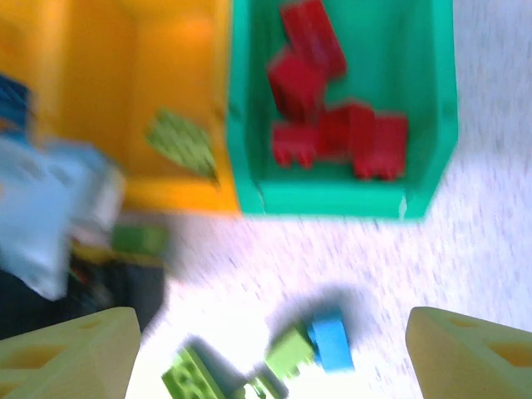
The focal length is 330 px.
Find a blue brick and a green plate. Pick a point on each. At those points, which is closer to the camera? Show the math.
Blue brick: pixel (332, 341), depth ≈ 21.1 cm
Green plate: pixel (179, 141), depth ≈ 24.9 cm
Compare the depths: 21.1 < 24.9
Answer: blue brick
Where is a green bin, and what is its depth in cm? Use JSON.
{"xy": [432, 125], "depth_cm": 17.3}
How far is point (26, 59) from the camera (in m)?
0.30
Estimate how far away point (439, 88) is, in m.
0.17
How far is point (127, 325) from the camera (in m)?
0.09
